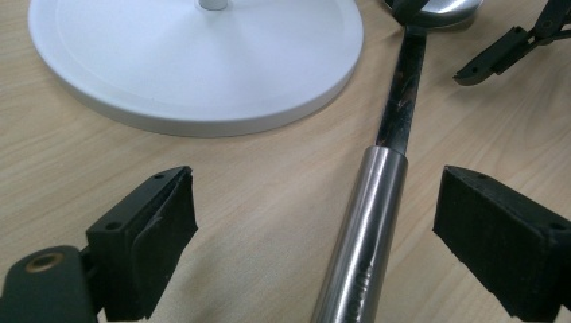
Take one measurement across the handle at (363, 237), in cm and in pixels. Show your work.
True size ≈ 2.1 cm
Edge pixels: (341, 232), (389, 244)
Size in pixels = √((389 − 341)² + (244 − 232)²) = 49 px
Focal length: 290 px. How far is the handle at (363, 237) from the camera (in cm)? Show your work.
Distance = focal length × true size ÷ size in pixels = 290 × 2.1 ÷ 49 = 12.4 cm
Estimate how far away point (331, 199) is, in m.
0.144
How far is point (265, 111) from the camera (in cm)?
15.4
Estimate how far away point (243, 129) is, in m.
0.154
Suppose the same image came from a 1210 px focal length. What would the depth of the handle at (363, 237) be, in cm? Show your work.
Distance = focal length × true size ÷ size in pixels = 1210 × 2.1 ÷ 49 = 51.9 cm
